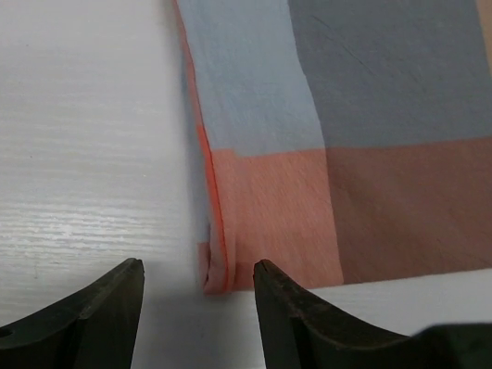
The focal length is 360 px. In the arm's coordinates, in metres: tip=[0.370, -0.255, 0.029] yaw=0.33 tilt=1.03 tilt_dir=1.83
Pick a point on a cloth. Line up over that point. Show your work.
Cloth: pixel (351, 116)
Where the gripper would land: (197, 267)
Offset right in the image ~ 0.073 m
Offset up in the image ~ 0.071 m
Image right, in the arm's axes = (cos(yaw), sin(yaw)) = (cos(0.33), sin(0.33)) = (0.946, 0.324)
Image up, in the arm's axes = (-sin(yaw), cos(yaw)) = (-0.324, 0.946)
Move = offset right * image right + offset up * image up = 0.073 * (0.946, 0.324) + 0.071 * (-0.324, 0.946) = (0.046, 0.091) m
Target = tip + move = (0.370, -0.255) + (0.046, 0.091) = (0.416, -0.164) m
Distance to move = sqrt(0.046**2 + 0.091**2) = 0.102 m
Lined up before the move (within 0.02 m)? 0.102 >= 0.02, so no
